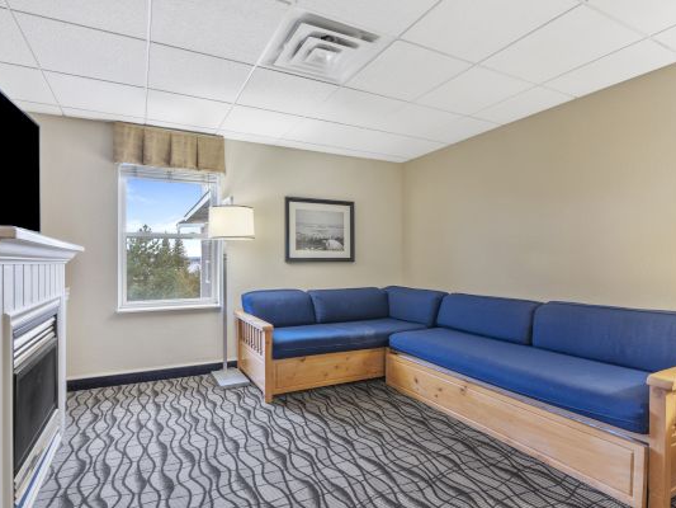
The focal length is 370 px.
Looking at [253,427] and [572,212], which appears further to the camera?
[572,212]

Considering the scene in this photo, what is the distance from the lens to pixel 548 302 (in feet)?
9.43

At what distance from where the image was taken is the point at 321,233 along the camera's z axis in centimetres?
421

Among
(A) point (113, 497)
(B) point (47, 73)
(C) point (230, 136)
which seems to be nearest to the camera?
(A) point (113, 497)

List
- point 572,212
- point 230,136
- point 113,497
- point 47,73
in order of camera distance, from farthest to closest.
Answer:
point 230,136 > point 572,212 > point 47,73 > point 113,497

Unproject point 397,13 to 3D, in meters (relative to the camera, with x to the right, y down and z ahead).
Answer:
(0.30, -1.21, 1.89)

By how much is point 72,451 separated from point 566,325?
326cm

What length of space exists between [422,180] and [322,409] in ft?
9.29

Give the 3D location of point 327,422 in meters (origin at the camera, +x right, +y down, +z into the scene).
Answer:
(-0.08, 1.18, 2.60)

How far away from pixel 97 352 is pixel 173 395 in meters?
0.82

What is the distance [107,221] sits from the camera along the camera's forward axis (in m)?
3.23

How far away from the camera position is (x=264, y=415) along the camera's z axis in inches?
106

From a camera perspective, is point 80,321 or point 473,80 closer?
point 473,80

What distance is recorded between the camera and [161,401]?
9.49ft

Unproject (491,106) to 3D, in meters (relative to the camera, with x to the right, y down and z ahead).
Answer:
(1.22, -1.18, 3.03)

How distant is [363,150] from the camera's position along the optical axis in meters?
4.17

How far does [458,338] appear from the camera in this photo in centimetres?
302

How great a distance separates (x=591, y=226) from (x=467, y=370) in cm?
144

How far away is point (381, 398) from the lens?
305cm

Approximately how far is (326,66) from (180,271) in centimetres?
235

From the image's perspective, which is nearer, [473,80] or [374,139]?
[473,80]

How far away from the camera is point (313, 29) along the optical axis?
2.00 metres

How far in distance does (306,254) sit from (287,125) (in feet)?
4.62
